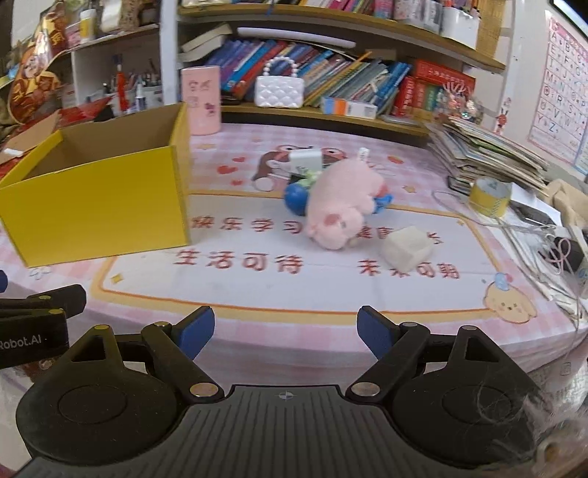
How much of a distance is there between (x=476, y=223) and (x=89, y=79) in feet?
3.883

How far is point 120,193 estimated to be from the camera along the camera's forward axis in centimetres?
22.7

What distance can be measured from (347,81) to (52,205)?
2.361 ft

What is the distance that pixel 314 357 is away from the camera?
0.209m

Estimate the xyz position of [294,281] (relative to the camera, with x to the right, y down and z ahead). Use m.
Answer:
(0.010, 0.036, 0.266)

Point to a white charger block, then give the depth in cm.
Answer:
[304, 158], 40.2 cm

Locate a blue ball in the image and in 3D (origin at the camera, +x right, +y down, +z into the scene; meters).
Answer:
(296, 198), at (0.014, -0.056, 0.332)

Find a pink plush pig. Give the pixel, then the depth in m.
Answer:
[341,205], 0.277 m

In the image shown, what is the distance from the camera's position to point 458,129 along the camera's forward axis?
1.639 ft

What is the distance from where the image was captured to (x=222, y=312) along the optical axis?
0.233 meters

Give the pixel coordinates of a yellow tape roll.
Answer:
[491, 194]

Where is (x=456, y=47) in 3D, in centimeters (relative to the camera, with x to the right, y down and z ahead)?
(45.3, -51.4, 47.1)

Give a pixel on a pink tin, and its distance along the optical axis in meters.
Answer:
[201, 99], 0.518 meters

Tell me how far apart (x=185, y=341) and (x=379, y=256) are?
0.254 m

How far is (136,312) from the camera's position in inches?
8.72

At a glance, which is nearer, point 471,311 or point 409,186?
point 471,311

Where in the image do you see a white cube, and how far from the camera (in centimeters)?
(406, 248), 27.3 centimeters

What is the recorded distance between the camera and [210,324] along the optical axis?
123 mm

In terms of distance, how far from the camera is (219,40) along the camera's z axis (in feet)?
1.812

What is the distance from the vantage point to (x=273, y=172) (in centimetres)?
44.4

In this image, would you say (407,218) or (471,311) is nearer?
(471,311)

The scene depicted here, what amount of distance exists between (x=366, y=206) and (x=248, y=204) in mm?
158

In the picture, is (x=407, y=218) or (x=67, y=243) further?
(x=407, y=218)
